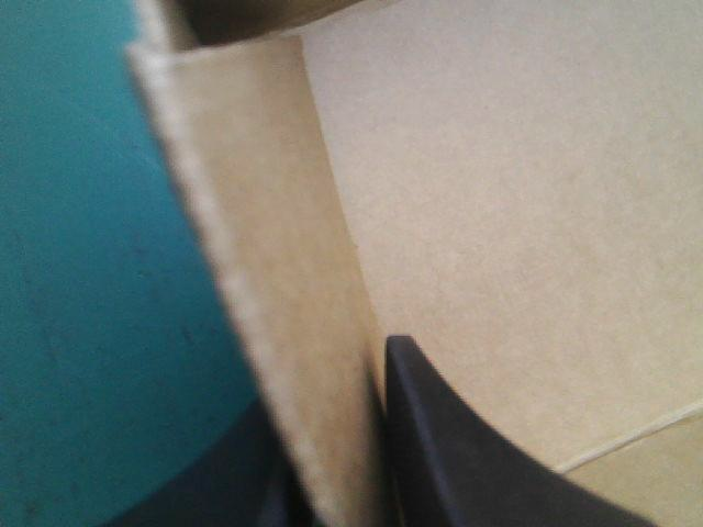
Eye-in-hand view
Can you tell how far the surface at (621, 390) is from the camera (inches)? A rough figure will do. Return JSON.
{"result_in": 8}
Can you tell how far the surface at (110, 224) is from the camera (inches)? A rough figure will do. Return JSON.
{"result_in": 8}
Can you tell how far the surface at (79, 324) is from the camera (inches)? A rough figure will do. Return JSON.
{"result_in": 8}
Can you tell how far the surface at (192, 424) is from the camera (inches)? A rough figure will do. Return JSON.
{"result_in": 8}
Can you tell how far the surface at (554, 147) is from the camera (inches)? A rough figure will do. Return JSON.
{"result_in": 8}
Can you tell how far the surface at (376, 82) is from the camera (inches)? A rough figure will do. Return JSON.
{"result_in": 7}
